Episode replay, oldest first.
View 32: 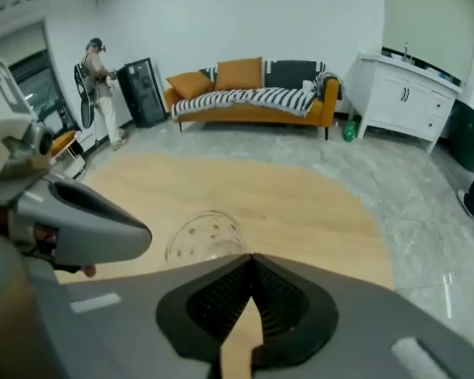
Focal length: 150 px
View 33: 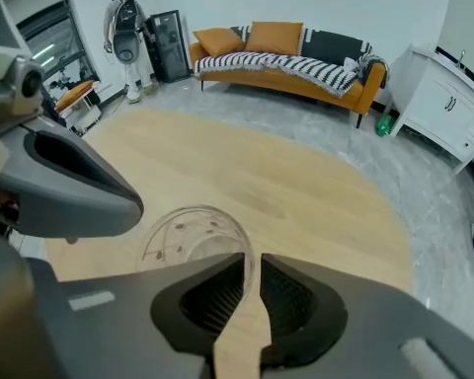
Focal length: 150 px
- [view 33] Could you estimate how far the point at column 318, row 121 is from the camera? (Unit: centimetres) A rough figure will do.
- ~98 cm.
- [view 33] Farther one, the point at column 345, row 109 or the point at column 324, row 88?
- The point at column 345, row 109.
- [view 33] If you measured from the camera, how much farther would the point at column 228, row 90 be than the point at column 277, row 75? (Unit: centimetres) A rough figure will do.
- ~51 cm.
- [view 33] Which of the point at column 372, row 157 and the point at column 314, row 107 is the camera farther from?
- The point at column 314, row 107.
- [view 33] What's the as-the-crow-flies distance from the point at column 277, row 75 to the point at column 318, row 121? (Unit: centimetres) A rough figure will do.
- ~48 cm.
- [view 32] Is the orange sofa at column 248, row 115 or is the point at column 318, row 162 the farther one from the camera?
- The orange sofa at column 248, row 115.
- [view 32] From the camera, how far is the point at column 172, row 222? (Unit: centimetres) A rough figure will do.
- ~28 cm.
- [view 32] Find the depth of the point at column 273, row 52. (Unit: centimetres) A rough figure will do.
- ~115 cm.
